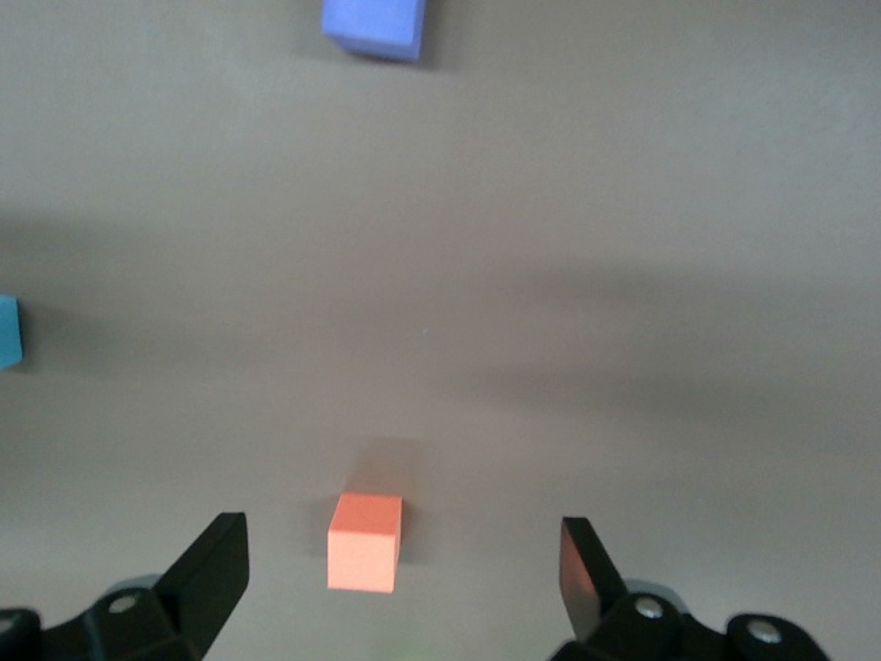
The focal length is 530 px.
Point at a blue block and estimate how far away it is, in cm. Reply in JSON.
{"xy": [380, 28], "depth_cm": 34.2}
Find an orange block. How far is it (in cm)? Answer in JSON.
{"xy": [365, 526], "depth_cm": 48.5}
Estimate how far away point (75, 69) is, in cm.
40.6
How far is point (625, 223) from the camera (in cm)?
43.9
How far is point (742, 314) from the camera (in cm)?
46.2
